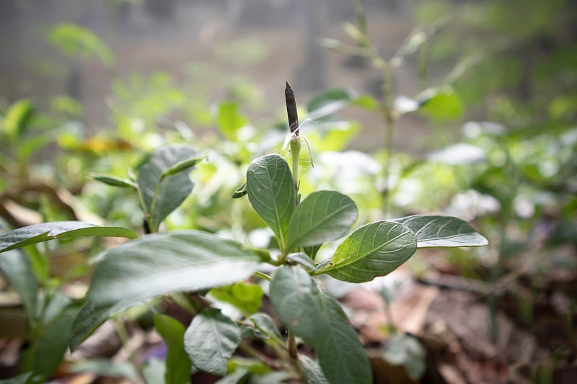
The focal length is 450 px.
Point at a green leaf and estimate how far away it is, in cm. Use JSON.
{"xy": [159, 272], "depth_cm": 16.6}
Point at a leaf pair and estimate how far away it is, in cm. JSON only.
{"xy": [285, 209], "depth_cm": 22.0}
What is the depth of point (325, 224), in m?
0.202
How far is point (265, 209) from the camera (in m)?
0.220
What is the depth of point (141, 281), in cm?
16.1
